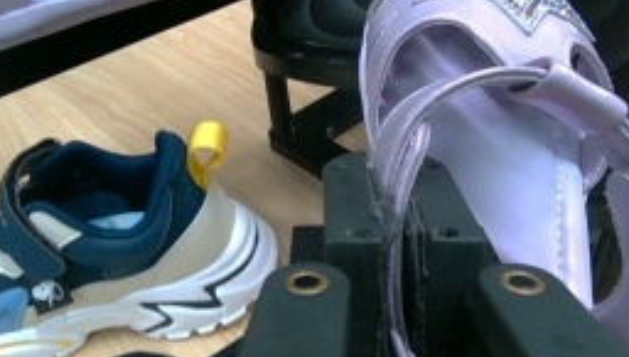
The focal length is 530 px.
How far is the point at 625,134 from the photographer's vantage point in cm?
10.9

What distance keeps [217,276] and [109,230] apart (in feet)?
0.200

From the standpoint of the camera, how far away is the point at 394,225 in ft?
0.297

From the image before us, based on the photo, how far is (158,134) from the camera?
27.3cm

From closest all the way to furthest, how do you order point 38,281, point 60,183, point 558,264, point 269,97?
point 558,264
point 38,281
point 60,183
point 269,97

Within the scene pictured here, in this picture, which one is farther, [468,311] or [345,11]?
[345,11]

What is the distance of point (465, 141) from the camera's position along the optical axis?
132 millimetres

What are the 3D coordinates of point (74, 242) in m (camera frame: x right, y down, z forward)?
(-0.112, 0.030, 0.255)

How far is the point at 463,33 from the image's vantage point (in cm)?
12.5

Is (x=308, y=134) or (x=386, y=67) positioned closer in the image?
(x=386, y=67)

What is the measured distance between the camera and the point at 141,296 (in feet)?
0.925

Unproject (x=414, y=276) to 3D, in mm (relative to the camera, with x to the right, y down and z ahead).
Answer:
(16, 15, 83)

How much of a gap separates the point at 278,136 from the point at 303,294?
0.347 meters

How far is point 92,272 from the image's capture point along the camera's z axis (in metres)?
0.266

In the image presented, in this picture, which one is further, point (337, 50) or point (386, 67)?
point (337, 50)

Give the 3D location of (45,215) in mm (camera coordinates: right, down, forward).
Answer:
(-125, 17, 253)

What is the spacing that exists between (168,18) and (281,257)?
0.491 m

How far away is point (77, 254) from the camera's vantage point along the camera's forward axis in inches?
10.09

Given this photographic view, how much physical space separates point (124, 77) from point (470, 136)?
0.471m

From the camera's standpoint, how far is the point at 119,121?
0.474 metres

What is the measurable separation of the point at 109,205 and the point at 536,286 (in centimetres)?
27.4

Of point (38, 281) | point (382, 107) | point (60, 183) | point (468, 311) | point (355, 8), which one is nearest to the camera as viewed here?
point (468, 311)

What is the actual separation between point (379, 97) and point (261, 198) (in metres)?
0.244
